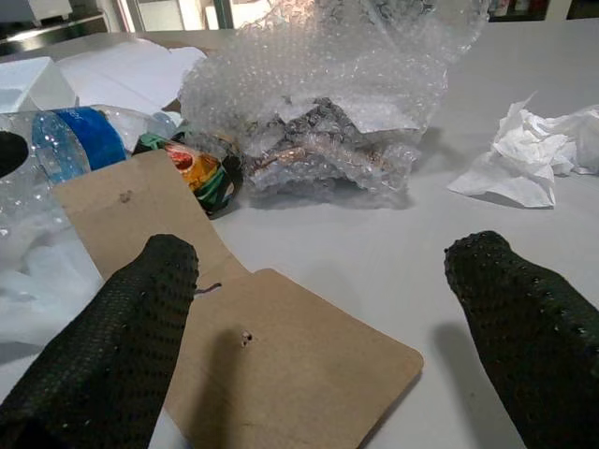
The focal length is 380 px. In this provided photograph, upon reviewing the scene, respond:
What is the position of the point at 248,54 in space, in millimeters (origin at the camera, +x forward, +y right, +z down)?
(201, -26, -86)

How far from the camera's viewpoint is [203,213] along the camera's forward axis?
177 millimetres

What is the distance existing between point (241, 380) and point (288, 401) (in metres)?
0.017

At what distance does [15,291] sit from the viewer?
0.146 meters

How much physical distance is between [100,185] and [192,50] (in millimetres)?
231

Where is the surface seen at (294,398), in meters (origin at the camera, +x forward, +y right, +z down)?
(0.110, -0.001, 0.053)

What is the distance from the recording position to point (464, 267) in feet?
0.308

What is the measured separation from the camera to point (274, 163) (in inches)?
7.53

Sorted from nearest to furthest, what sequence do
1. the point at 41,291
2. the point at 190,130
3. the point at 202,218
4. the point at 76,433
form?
1. the point at 76,433
2. the point at 41,291
3. the point at 202,218
4. the point at 190,130

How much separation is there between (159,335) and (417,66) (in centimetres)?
18.7

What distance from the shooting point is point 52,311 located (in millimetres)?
141

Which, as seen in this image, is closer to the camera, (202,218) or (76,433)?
(76,433)

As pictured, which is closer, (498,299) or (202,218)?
(498,299)

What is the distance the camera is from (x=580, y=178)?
0.195 meters

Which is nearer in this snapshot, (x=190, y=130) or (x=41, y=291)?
(x=41, y=291)

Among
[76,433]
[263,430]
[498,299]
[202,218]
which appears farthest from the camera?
[202,218]

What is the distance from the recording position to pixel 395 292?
0.143 m

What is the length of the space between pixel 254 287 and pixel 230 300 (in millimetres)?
10

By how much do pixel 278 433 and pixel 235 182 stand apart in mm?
129

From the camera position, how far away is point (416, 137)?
0.670ft

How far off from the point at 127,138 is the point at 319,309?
14.4cm

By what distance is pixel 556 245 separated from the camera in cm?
15.6

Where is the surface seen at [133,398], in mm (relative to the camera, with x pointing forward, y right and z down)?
(65, -28, 31)
